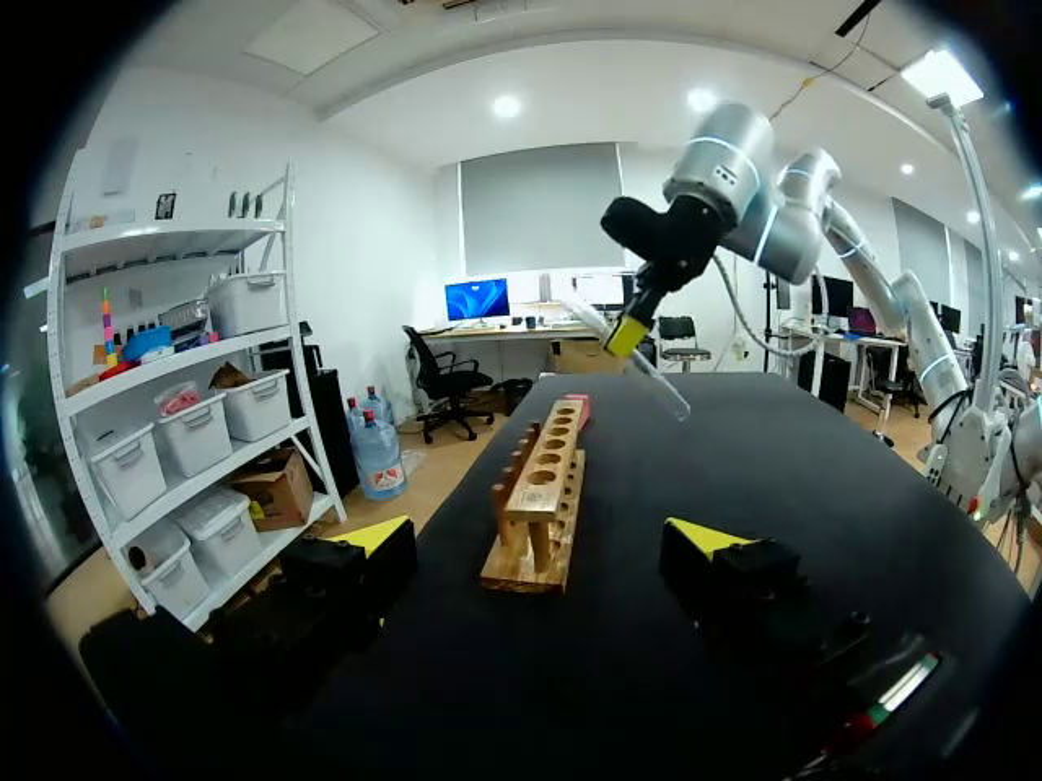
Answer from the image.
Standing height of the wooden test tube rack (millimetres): 86
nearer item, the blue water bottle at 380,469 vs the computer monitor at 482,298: blue water bottle
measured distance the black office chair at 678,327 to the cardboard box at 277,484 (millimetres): 2606
